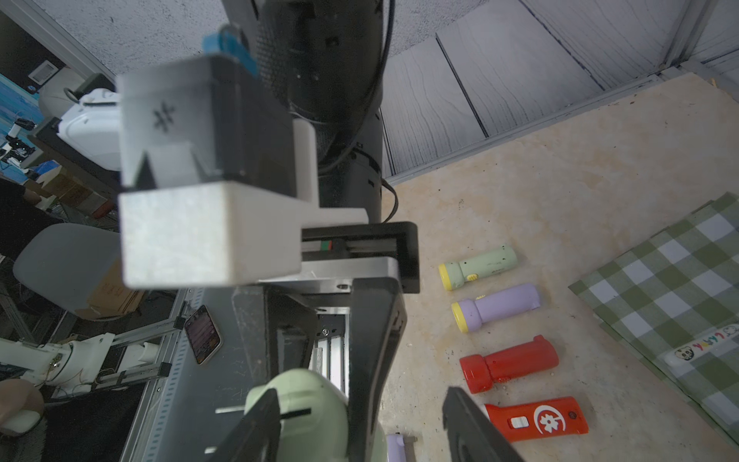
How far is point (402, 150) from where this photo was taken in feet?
2.17

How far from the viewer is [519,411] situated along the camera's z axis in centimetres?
31.9

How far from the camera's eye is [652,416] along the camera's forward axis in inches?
11.62

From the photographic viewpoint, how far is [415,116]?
0.59 m

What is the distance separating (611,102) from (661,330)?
16.56 inches

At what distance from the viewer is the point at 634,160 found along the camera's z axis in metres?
0.43

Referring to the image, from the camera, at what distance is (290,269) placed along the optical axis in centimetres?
6.6

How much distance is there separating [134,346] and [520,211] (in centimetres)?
105.4

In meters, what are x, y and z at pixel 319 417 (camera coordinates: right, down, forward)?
(-0.017, 0.059, 0.095)

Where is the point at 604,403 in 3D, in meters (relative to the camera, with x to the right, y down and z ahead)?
(0.294, 0.179, 0.315)

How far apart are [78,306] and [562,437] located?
1.50 metres

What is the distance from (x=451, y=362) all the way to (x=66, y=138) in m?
0.53

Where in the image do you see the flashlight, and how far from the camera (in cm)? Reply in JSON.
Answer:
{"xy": [303, 404], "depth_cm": 9.6}

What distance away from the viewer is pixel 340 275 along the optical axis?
117 millimetres

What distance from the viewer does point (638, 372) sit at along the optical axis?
0.32 metres

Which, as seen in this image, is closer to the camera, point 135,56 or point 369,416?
point 369,416

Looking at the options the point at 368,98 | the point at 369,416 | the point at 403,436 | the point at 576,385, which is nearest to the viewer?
the point at 369,416

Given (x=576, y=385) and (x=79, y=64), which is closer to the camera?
(x=576, y=385)
